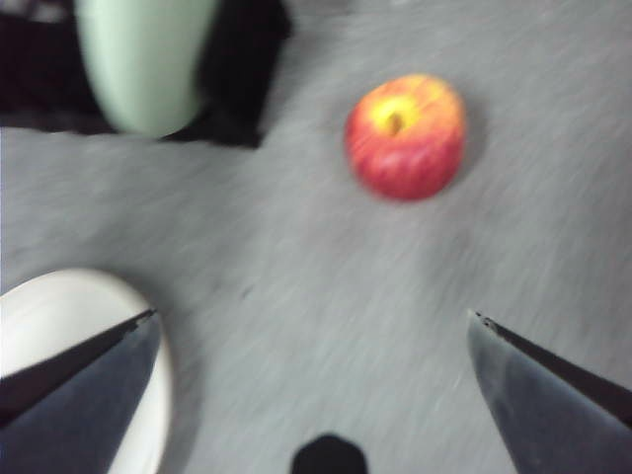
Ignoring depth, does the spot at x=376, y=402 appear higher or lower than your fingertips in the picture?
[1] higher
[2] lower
2
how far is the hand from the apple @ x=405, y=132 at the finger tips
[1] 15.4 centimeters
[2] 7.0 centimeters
1
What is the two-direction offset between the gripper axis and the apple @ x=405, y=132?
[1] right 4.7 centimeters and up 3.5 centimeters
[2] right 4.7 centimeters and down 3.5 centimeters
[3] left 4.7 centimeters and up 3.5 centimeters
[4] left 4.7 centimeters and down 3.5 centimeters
1
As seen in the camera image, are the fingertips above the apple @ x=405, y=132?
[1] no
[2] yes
1
